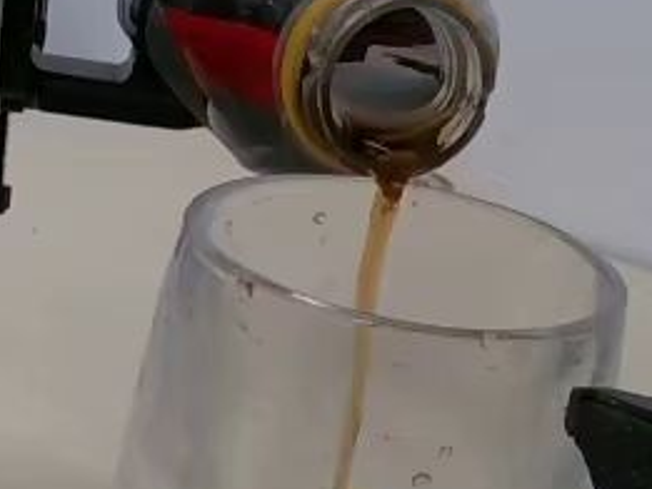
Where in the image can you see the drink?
(360, 355)

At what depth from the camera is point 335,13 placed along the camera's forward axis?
0.457 feet

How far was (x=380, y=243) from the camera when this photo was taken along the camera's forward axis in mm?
161

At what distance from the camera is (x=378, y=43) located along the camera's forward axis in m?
0.14

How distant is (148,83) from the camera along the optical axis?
0.655ft

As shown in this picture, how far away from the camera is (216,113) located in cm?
17.0

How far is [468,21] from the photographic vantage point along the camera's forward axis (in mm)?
140

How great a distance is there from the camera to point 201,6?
6.47 inches

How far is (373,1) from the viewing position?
0.448 feet

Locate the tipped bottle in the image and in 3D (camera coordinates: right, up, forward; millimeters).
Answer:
(316,41), at (-2, 28, 141)
